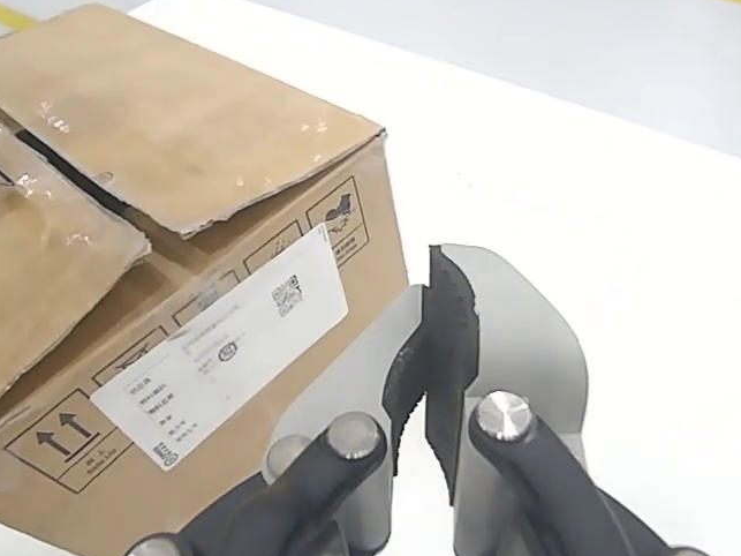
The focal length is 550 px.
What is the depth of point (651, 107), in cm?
153.0
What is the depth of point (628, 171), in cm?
47.9
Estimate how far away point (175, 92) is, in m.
0.314
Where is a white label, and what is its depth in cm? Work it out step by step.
Pixel: (227, 359)
Edges: (126, 435), (339, 276)
Size in pixels = √((339 − 126)² + (435 − 276)²) = 266 px
Real size ≈ 12.5 cm
Distance = focal length × real size ÷ size in pixels = 550 × 12.5 ÷ 266 = 25.8 cm
